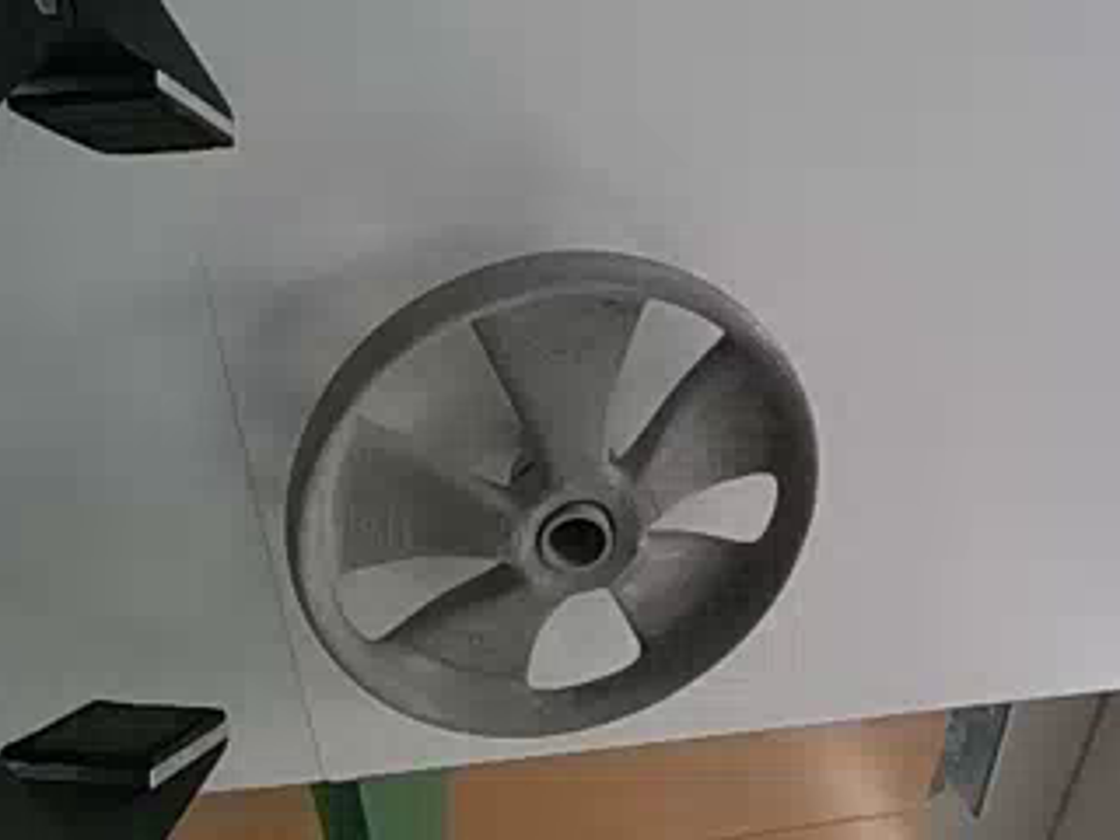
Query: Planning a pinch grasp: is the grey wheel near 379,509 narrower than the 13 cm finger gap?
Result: No.
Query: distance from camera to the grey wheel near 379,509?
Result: Close to 15.1 in.
